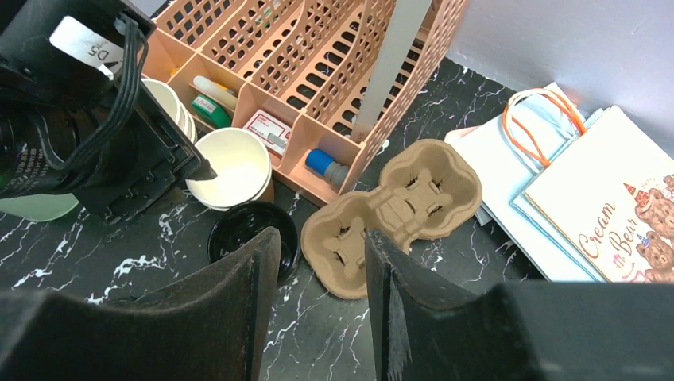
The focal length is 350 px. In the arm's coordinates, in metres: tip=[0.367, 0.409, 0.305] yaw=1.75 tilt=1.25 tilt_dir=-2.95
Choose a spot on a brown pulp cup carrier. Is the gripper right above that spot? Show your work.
Brown pulp cup carrier: at (424, 200)
Going straight down, the gripper lands at: (337, 290)
Error right in the image ≈ 0.109 m
Error up in the image ≈ 0.110 m
Image right, in the arm's axes = (cos(yaw), sin(yaw)) = (cos(1.75), sin(1.75)) = (-0.178, 0.984)
Image up, in the arm's axes = (-sin(yaw), cos(yaw)) = (-0.984, -0.178)
Move = error right * image right + error up * image up = 0.109 * (-0.178, 0.984) + 0.110 * (-0.984, -0.178) = (-0.128, 0.088) m
New position = tip + move = (0.367, 0.409) + (-0.128, 0.088) = (0.239, 0.497) m
Length of the move = sqrt((-0.128)^2 + 0.088^2) = 0.155 m
Lined up (within 0.02 m)? 0.155 >= 0.02, so no
